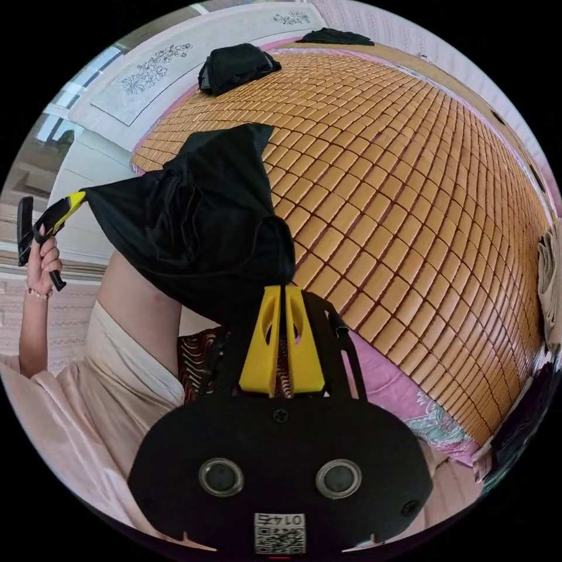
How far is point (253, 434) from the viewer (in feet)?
0.127

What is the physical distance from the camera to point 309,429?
4.0cm

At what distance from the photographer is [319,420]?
0.042 m

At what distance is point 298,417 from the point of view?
44mm

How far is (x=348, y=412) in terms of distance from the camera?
43mm

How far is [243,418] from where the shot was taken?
0.043m

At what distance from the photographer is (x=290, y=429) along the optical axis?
0.132 feet

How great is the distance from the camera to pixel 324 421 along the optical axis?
0.042 meters

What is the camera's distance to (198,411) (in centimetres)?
4.3

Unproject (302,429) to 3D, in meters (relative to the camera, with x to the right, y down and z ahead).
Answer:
(0.007, 0.045, 0.040)
